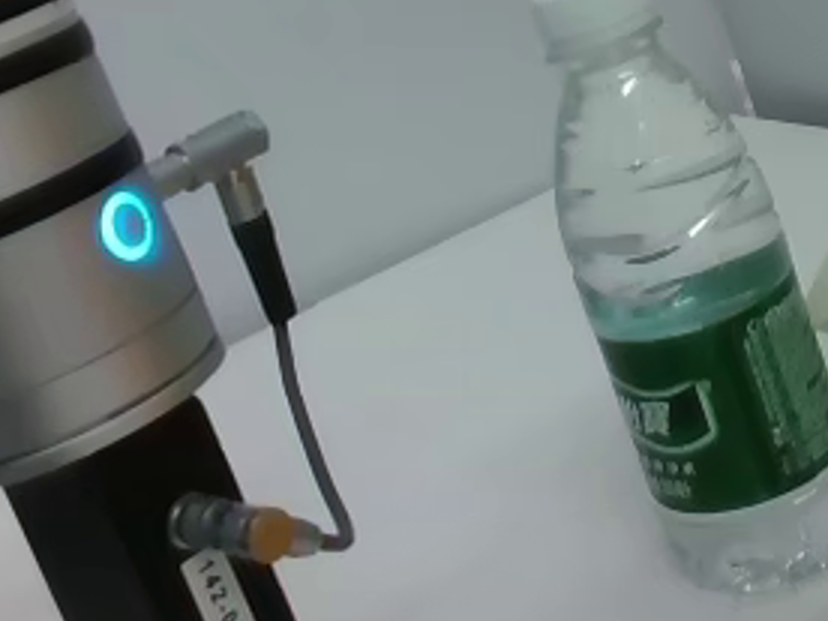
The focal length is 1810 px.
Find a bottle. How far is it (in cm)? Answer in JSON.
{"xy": [667, 223], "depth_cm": 48.4}
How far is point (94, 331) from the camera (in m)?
0.37
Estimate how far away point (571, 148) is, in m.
0.50
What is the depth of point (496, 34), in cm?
94.4
